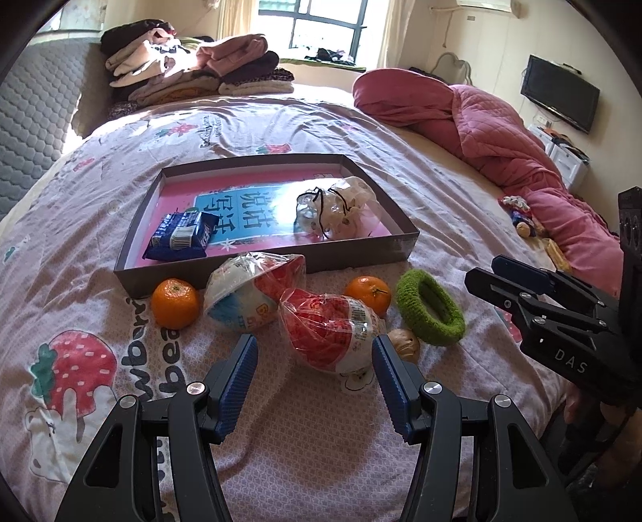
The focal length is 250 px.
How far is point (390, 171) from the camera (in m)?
0.435
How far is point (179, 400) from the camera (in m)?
0.067
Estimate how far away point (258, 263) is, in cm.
16.0
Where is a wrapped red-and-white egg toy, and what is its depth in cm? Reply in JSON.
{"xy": [330, 335], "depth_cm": 13.9}
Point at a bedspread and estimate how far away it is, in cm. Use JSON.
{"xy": [301, 120], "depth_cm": 57.9}
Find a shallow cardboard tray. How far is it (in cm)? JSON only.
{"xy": [257, 227], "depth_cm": 26.4}
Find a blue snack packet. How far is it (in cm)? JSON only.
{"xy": [180, 237], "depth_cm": 20.4}
